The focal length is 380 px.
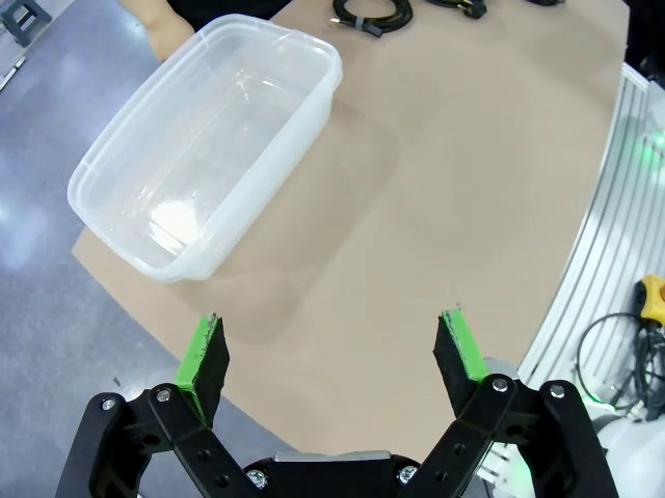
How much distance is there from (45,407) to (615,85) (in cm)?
225.0

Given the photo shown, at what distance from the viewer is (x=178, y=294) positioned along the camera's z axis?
0.449 meters

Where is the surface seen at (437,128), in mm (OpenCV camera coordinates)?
(148, -178, 493)

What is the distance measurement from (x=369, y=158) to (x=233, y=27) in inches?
10.29

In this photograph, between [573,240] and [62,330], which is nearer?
[573,240]

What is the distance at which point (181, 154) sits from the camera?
18.94 inches

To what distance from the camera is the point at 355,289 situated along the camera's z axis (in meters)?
0.442

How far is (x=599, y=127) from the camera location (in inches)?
19.17

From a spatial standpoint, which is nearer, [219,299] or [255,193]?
[255,193]

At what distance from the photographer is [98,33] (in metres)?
1.809

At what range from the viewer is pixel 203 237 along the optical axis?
34.9 cm

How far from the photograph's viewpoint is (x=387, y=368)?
1.367 ft

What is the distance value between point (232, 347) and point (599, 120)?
0.661m

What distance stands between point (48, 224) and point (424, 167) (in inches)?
72.39

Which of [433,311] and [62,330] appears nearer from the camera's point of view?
[433,311]

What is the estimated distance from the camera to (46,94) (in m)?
1.710

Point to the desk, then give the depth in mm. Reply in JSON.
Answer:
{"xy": [469, 175], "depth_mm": 473}

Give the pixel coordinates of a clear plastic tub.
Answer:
(207, 136)

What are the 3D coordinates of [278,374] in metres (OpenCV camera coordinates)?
(-0.061, 0.138, 0.420)
